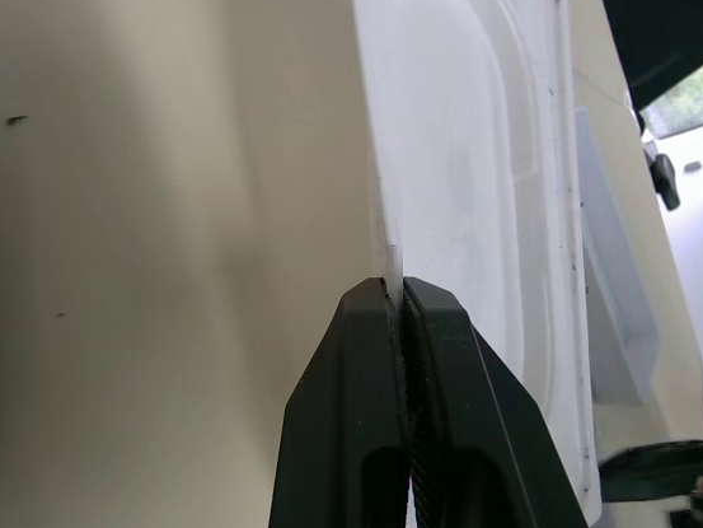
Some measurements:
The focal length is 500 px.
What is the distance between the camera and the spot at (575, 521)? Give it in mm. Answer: 57mm
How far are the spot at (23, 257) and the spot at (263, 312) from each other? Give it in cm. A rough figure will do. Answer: 6cm
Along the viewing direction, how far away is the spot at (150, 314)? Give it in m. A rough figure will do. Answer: 0.12m
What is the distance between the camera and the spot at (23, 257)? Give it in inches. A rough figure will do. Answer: 4in
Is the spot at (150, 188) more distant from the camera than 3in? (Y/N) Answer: Y
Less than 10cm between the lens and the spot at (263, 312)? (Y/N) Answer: N
